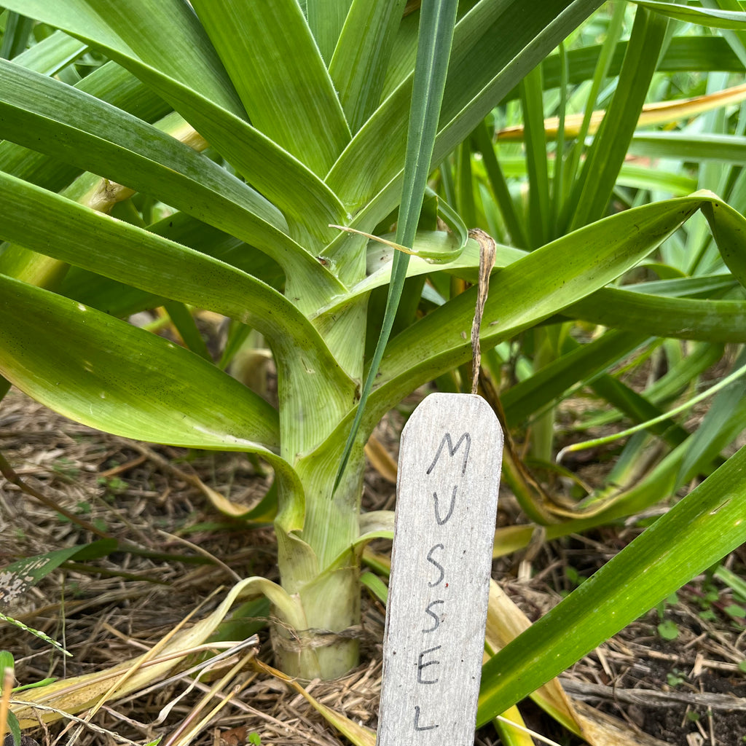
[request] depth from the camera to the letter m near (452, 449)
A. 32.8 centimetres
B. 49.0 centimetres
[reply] A.
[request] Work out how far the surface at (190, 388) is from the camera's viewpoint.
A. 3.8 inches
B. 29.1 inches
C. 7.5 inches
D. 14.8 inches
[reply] D.
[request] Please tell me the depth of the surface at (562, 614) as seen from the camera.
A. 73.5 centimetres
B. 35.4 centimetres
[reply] B.
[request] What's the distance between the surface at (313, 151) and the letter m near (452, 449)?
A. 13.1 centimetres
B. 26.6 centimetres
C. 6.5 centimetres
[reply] A.
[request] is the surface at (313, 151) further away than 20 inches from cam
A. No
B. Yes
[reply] A.
